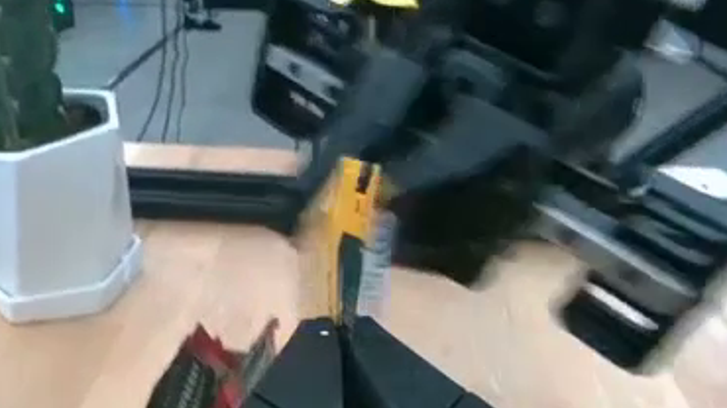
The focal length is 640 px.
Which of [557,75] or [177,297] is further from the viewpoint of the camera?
[177,297]

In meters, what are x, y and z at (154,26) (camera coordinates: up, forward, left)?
(1.302, 4.518, 1.532)

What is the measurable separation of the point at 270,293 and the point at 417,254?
0.29m

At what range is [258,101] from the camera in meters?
0.28

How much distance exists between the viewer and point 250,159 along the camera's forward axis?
27.06 inches

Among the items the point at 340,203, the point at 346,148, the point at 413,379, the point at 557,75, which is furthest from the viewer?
the point at 557,75

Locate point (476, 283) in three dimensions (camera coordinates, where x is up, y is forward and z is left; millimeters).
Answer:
(-27, 221, -37)

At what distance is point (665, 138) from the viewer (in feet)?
1.81

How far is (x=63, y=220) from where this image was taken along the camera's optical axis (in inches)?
15.89

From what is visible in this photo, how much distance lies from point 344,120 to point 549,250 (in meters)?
0.41

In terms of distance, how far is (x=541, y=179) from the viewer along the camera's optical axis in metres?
0.21

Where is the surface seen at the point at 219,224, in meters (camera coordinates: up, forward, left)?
(-0.019, 0.572, 0.133)

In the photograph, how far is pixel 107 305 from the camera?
1.479 feet

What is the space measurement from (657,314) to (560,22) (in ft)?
0.31

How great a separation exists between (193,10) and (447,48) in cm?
96.2

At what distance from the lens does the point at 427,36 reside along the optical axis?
23.5 centimetres

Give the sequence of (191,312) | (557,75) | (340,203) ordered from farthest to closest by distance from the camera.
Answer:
(191,312) → (557,75) → (340,203)

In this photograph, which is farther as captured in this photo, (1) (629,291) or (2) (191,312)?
(2) (191,312)

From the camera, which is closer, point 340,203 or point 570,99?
point 340,203

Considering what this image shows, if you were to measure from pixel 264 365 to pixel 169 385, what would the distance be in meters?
0.04

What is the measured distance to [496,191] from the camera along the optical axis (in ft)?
0.66

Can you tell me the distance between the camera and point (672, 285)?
193 mm

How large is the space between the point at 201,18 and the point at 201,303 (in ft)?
2.51
